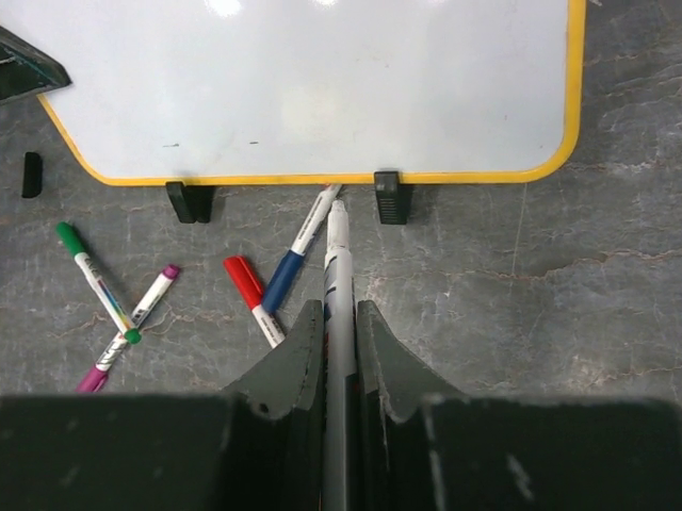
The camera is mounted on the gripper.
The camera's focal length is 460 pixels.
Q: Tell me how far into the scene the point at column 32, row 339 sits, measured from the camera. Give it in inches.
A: about 15.8 in
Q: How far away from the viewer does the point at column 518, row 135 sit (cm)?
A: about 20.7 cm
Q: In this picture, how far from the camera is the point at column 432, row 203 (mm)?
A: about 273 mm
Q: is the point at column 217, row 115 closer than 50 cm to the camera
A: yep
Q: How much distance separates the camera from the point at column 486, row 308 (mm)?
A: about 253 mm
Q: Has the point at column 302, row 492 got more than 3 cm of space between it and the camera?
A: yep
